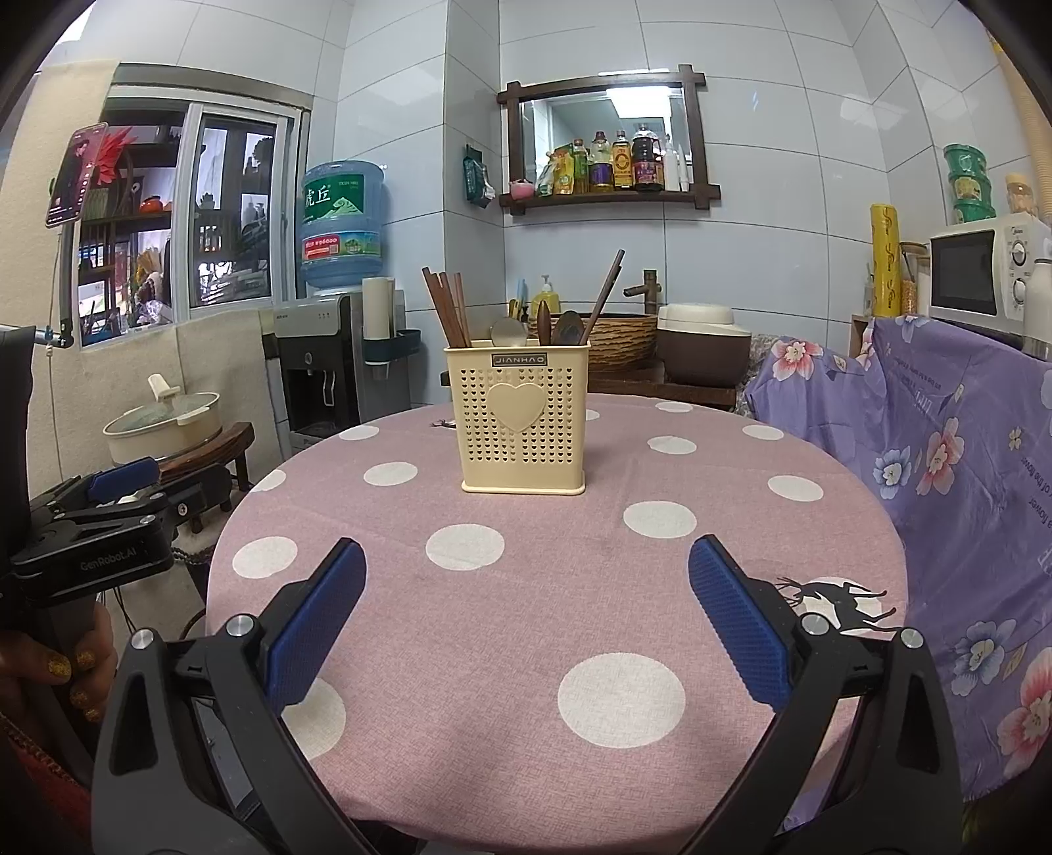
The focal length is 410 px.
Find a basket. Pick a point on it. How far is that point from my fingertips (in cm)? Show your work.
Where the fingertips would meet: pixel (530, 535), depth: about 12.9 cm
Basket: pixel (517, 399), depth: about 39.0 cm
Ahead = object depth - fingertip depth = 39.0 - 12.9 = 26.1 cm
Right of the fingertips: about -1.0 cm
Down from the fingertips: about -6.1 cm
Straight-line distance = sqrt(ahead^2 + right^2 + down^2) = sqrt(26.1^2 + (-1.0)^2 + (-6.1)^2) = 26.8 cm
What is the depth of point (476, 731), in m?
0.163
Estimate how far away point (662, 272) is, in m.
1.246
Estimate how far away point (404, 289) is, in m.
1.170
